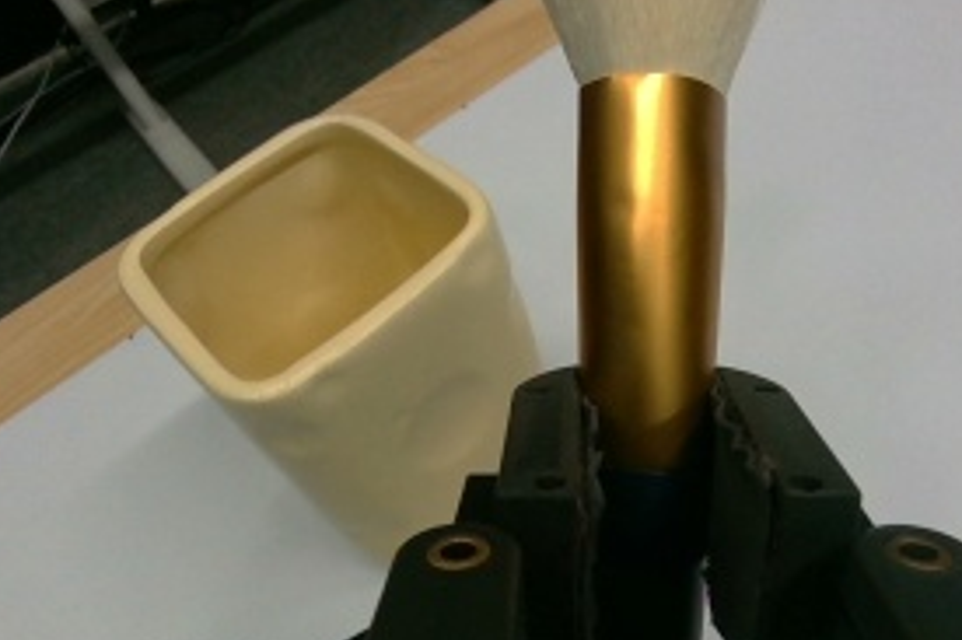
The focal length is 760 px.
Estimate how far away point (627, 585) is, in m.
0.092
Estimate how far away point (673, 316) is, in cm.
8.5
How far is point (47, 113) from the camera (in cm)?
168.0
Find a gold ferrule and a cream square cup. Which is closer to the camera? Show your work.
Gold ferrule: at (648, 113), depth: about 7.9 cm
Cream square cup: at (320, 285), depth: about 25.2 cm
Compare the depths: 7.9 < 25.2
Answer: gold ferrule
